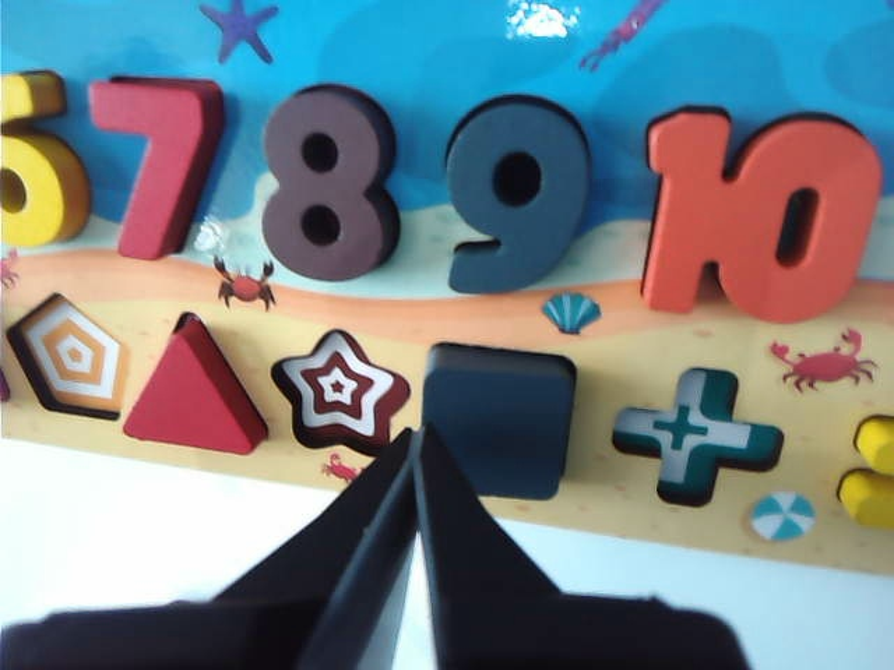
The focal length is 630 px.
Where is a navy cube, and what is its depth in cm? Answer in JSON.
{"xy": [497, 405], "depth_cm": 13.3}
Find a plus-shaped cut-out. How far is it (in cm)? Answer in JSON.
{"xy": [696, 438], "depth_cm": 14.1}
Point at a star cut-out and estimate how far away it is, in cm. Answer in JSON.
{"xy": [345, 398], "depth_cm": 15.4}
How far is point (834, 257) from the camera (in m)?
0.112
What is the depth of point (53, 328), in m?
0.163
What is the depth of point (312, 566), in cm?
8.4
